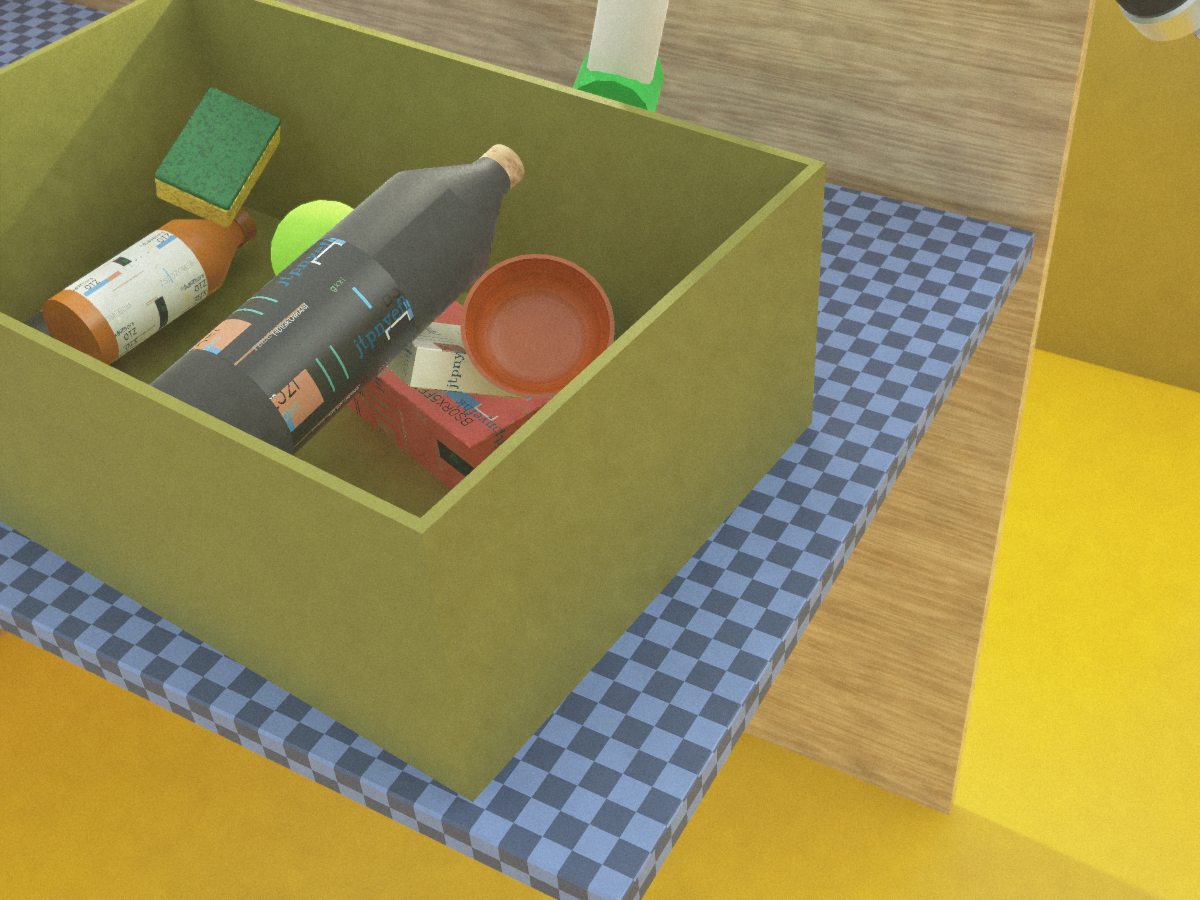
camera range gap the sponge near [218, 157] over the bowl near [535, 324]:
0.190 m
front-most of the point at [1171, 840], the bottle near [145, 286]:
the bottle near [145, 286]
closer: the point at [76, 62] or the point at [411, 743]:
the point at [411, 743]
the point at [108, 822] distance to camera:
1.900 m
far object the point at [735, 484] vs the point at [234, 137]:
the point at [234, 137]
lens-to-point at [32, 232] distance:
1.183 m
